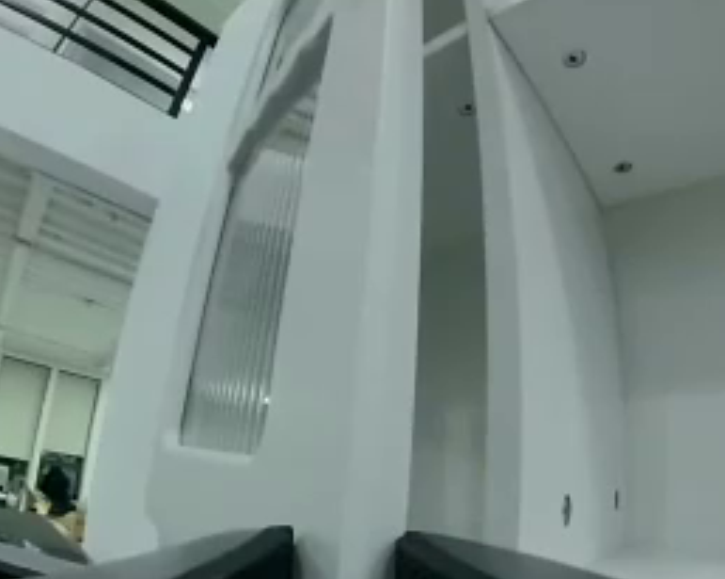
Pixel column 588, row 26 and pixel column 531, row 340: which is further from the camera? Pixel column 588, row 26
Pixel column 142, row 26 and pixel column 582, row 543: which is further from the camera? Pixel column 142, row 26
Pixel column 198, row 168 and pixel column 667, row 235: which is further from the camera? Pixel column 198, row 168
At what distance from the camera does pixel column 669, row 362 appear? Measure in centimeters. 30.1 cm
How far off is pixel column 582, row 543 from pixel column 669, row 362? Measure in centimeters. 19.3 cm
